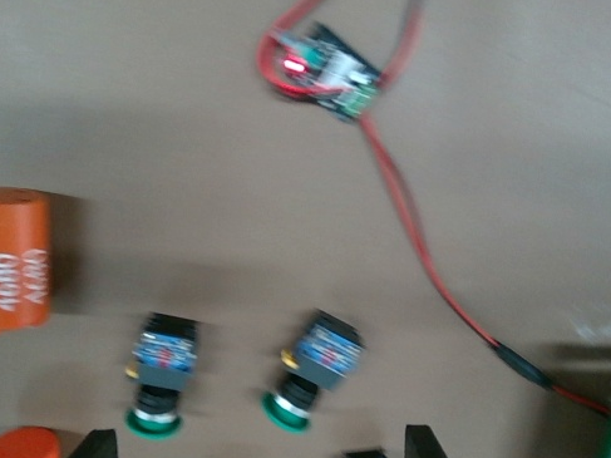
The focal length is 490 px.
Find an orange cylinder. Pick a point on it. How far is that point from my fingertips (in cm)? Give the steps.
Where the fingertips would meet: pixel (264, 437), depth ≈ 16.4 cm
Orange cylinder: pixel (3, 222), depth ≈ 27.0 cm
Ahead = object depth - fingertip depth = 27.0 - 16.4 = 10.6 cm
Right of the fingertips ≈ -15.3 cm
Down from the fingertips ≈ -8.0 cm
Distance = √(ahead² + right² + down²) = √(10.6² + (-15.3)² + (-8.0)²) = 20.3 cm
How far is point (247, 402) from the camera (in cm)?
35.9
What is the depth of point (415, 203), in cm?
31.5
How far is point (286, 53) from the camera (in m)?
0.278
